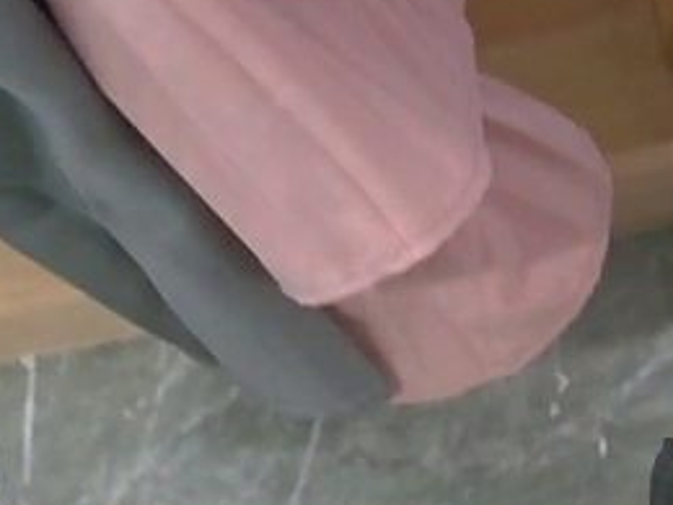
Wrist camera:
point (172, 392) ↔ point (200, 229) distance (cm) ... 32.7
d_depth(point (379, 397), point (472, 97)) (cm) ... 8.7
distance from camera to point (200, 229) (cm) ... 34.7
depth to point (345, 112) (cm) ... 29.3
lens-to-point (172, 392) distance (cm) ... 65.7
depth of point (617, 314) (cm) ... 57.6
